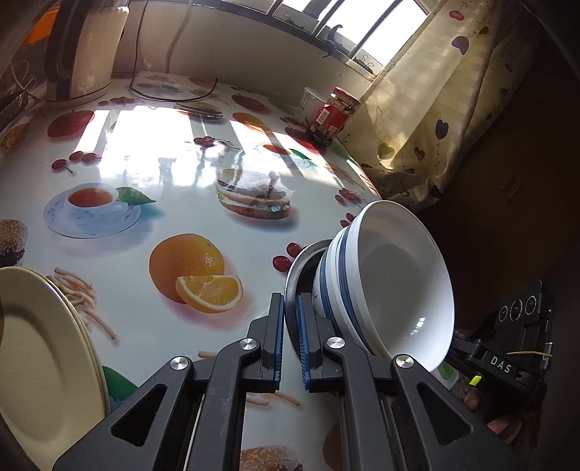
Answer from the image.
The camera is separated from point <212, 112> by 33.3 cm.
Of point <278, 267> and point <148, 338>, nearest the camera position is point <148, 338>.
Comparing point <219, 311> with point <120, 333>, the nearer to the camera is point <120, 333>.
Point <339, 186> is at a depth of 37.7 cm.
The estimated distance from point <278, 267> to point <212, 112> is 31.1 cm.
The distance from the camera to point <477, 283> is 73.6 cm.
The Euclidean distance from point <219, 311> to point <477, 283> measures 109.8 cm.
